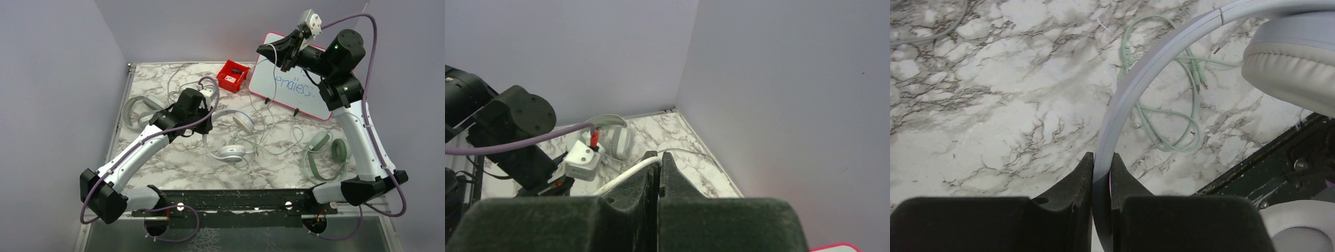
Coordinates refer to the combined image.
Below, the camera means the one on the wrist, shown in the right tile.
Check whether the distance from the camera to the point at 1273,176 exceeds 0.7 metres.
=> No.
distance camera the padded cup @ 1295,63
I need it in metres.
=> 0.098
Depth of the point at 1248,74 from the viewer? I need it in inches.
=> 4.6
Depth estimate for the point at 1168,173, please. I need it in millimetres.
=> 365
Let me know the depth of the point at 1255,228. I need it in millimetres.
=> 31
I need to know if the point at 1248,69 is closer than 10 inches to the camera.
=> Yes.
